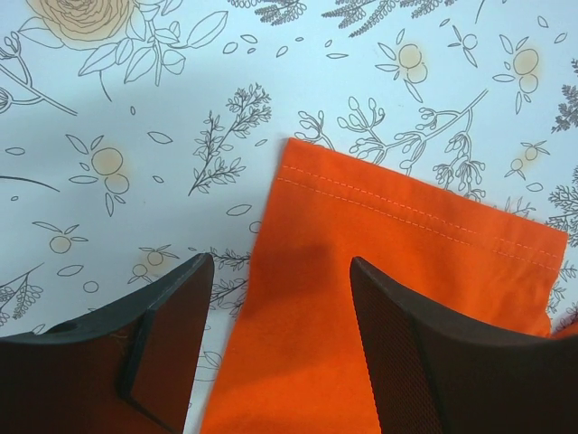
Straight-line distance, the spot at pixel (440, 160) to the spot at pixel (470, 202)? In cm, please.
2.7
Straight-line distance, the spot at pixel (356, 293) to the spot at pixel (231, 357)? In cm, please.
7.7
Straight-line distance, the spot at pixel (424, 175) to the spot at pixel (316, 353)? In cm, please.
10.3
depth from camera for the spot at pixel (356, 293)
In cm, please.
13.6
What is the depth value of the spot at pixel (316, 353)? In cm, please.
18.1
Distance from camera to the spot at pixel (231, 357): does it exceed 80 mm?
Yes.
